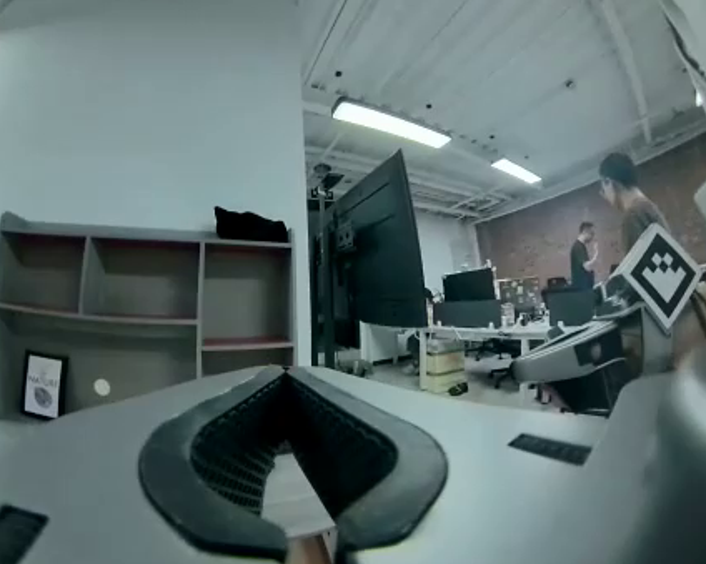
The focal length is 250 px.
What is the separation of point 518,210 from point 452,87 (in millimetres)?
3920

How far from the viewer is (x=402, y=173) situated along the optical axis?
975 millimetres

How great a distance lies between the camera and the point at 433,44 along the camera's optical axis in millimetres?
1462

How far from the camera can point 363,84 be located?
6.016 feet

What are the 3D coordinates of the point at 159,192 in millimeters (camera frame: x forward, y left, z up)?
(607, 613, 278)

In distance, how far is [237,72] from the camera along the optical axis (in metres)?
0.763

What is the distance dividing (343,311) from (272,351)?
0.678m

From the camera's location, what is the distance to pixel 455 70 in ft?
5.753

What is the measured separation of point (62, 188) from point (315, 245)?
4.382 feet

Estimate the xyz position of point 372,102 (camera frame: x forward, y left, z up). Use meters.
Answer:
(2.089, -0.268, 1.709)

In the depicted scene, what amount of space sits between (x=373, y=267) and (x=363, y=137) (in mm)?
2070

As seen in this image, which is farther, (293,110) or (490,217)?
(490,217)

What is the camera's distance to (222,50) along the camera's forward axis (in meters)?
0.727

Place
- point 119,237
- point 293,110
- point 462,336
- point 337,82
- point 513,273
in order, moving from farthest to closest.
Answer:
1. point 513,273
2. point 462,336
3. point 337,82
4. point 293,110
5. point 119,237

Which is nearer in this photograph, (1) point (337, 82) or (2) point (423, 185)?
(1) point (337, 82)

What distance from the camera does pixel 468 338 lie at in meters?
2.584

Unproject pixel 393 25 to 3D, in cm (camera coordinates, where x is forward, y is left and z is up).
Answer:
(127.3, -41.8, 176.8)

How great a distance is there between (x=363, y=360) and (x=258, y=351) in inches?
138.66

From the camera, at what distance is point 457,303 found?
2.688 m

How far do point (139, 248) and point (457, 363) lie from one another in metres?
3.326

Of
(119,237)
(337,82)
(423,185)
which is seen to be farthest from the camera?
(423,185)

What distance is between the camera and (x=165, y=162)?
617 mm

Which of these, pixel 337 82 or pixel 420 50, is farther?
pixel 337 82
